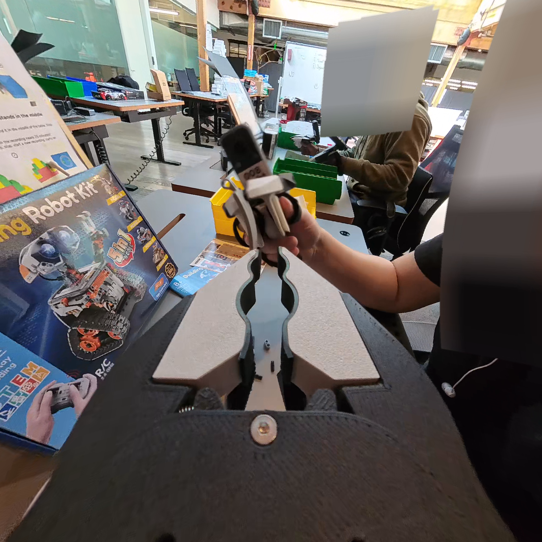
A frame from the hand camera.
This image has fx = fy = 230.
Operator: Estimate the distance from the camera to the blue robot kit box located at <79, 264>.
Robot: Around 29.3 cm
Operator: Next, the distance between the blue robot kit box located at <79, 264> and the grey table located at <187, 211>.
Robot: Around 48.4 cm
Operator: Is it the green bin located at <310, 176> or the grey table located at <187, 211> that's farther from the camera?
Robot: The green bin
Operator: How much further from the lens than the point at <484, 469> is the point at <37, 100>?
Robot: Around 6.5 cm
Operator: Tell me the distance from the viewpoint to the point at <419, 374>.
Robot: Around 6.5 cm
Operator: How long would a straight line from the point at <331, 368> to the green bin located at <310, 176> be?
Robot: Around 92.2 cm
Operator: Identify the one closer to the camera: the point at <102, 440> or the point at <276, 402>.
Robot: The point at <102, 440>
